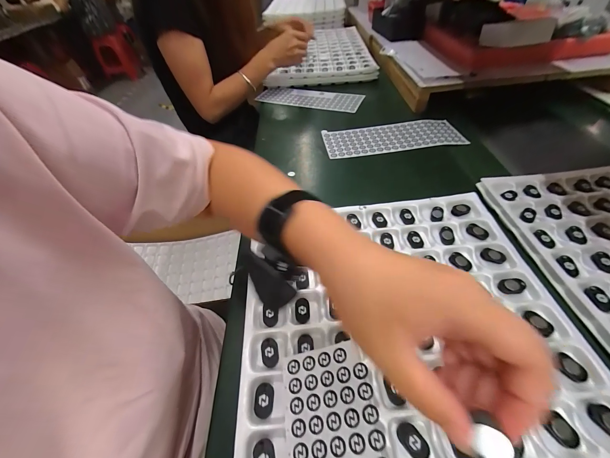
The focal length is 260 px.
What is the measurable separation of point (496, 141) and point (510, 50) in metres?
0.210

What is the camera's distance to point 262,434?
235mm

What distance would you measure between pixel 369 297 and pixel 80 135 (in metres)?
0.216

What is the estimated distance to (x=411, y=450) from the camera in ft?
0.733

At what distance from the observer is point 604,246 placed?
0.333 meters

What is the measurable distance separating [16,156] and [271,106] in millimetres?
696

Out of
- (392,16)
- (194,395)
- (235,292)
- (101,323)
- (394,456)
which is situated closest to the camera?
(101,323)

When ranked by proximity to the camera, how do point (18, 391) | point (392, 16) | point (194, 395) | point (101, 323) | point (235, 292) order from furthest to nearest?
point (392, 16)
point (235, 292)
point (194, 395)
point (101, 323)
point (18, 391)

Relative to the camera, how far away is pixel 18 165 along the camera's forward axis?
0.143 metres

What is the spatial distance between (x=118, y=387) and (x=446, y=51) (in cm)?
94.9

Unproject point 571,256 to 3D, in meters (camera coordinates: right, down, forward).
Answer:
(0.338, 0.035, 0.329)

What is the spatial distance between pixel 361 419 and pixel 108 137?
299mm

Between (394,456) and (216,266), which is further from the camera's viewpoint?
(216,266)

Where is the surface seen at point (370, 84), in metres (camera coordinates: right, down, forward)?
(0.198, -0.436, 0.783)

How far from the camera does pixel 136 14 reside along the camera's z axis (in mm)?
605

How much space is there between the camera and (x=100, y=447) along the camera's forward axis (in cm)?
17.5

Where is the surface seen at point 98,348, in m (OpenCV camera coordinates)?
(-0.144, 0.083, 0.180)

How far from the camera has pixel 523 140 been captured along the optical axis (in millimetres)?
624

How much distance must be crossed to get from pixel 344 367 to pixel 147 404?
167 mm

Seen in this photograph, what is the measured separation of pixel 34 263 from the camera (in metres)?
0.154

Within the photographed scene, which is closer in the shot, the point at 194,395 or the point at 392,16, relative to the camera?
the point at 194,395

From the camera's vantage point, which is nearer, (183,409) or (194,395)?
(183,409)

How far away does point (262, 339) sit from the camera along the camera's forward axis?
0.966 feet
